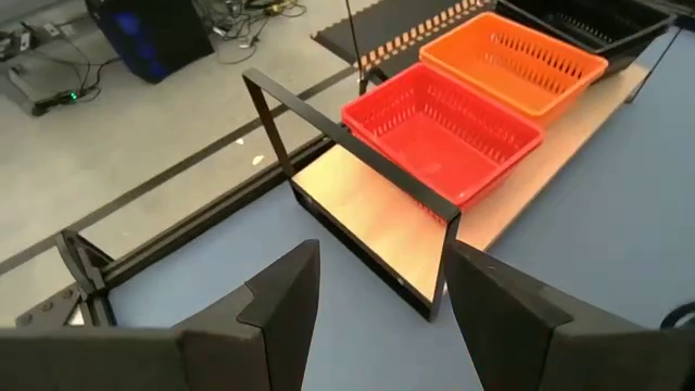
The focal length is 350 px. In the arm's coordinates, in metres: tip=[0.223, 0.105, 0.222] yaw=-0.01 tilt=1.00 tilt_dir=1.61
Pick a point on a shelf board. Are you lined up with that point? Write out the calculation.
Shelf board: at (375, 210)
Spot straight below the gripper: (385, 387)
Gap right in the image ≈ -0.001 m
Gap up in the image ≈ 0.150 m
Image right, in the arm's axes = (cos(yaw), sin(yaw)) = (cos(-0.01), sin(-0.01)) = (1.000, -0.010)
Image up, in the arm's axes = (-sin(yaw), cos(yaw)) = (0.010, 1.000)
Move = gap right * image right + gap up * image up = -0.001 * (1.000, -0.010) + 0.150 * (0.010, 1.000) = (0.001, 0.150) m
Target = tip + move = (0.223, 0.105) + (0.001, 0.150) = (0.224, 0.255) m
Distance to move = sqrt(0.001^2 + 0.150^2) = 0.150 m
Lined up (within 0.02 m)? 0.150 >= 0.02, so no
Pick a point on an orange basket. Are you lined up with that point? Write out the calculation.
Orange basket: at (522, 65)
Spot straight below the gripper: (385, 387)
Gap right in the image ≈ 0.177 m
Gap up in the image ≈ 0.313 m
Image right, in the arm's axes = (cos(yaw), sin(yaw)) = (cos(-0.01), sin(-0.01)) = (1.000, -0.010)
Image up, in the arm's axes = (-sin(yaw), cos(yaw)) = (0.010, 1.000)
Move = gap right * image right + gap up * image up = 0.177 * (1.000, -0.010) + 0.313 * (0.010, 1.000) = (0.180, 0.311) m
Target = tip + move = (0.223, 0.105) + (0.180, 0.311) = (0.403, 0.416) m
Distance to move = sqrt(0.180^2 + 0.311^2) = 0.359 m
Lined up (within 0.02 m)? 0.359 >= 0.02, so no
